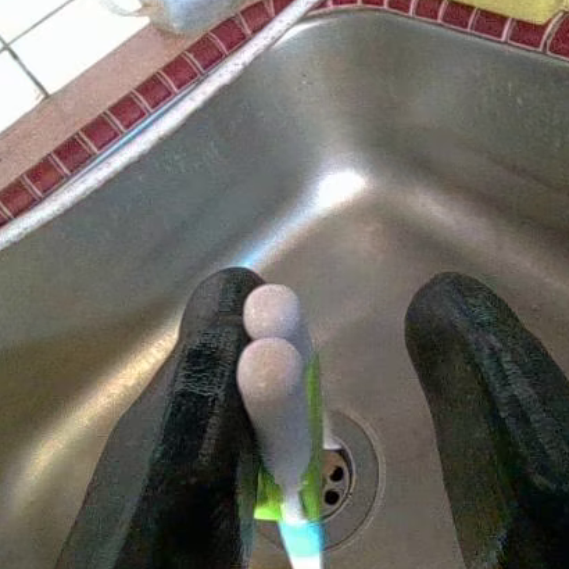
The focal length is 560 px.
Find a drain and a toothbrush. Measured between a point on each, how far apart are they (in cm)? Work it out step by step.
Drain: pixel (350, 469), depth: about 31.6 cm
Toothbrush: pixel (271, 362), depth: about 7.1 cm
Difference across the image: about 11.0 cm
Depth difference = 31.6 - 7.1 = 24.5 cm
Distance = sqrt(difference across the image^2 + depth difference^2) = sqrt(11.0^2 + 24.5^2) = 26.9 cm
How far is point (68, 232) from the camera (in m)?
0.311
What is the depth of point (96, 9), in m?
0.345
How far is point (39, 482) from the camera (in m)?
0.353
